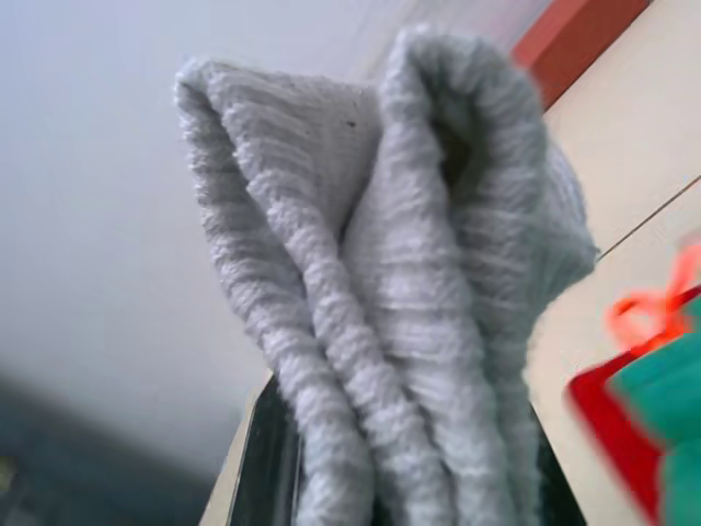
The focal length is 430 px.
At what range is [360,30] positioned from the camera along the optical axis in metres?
0.653

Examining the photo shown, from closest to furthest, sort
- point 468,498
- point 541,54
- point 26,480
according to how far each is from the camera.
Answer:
point 468,498 < point 541,54 < point 26,480

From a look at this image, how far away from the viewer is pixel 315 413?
0.077 m

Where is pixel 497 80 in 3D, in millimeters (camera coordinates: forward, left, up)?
(75, -26, 31)

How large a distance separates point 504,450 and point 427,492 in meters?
0.016

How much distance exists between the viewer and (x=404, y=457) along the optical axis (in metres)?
0.077

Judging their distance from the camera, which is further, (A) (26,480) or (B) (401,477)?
(A) (26,480)

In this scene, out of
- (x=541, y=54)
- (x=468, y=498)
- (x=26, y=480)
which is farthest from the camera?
(x=26, y=480)

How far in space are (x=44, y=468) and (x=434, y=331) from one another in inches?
39.83

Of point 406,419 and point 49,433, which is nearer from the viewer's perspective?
point 406,419

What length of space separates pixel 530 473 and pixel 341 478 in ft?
0.114

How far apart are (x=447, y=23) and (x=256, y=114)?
2.259 feet

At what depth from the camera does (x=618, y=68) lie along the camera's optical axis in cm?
46.8

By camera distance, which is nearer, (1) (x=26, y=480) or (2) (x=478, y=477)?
(2) (x=478, y=477)

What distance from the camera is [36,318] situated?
0.833 meters

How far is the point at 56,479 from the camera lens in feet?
2.640

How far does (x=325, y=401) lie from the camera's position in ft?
0.253

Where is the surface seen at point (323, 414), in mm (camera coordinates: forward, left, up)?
(77, 5, -28)

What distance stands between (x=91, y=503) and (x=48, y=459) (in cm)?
11.8

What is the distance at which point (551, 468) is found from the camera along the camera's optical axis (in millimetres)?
82

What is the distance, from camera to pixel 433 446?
0.257 ft

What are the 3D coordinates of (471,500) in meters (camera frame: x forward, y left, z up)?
(0.074, -0.021, -0.042)

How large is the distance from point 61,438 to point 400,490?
3.400 feet
